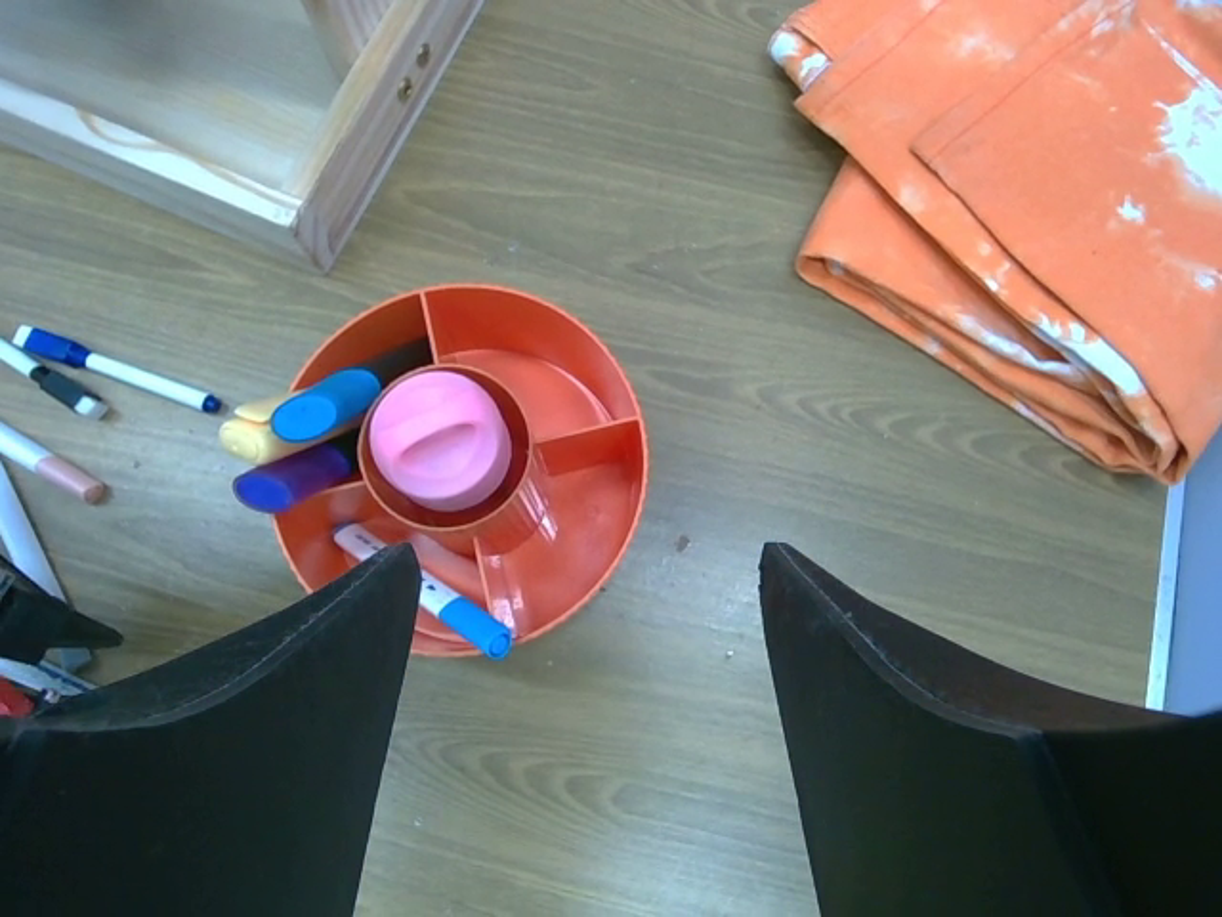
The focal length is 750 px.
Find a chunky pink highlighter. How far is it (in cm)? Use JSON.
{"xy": [443, 436], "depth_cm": 23.2}
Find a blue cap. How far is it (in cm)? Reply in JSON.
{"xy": [476, 625], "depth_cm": 27.1}
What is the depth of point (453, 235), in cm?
41.8
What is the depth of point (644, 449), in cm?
29.5
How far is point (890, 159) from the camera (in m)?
0.402
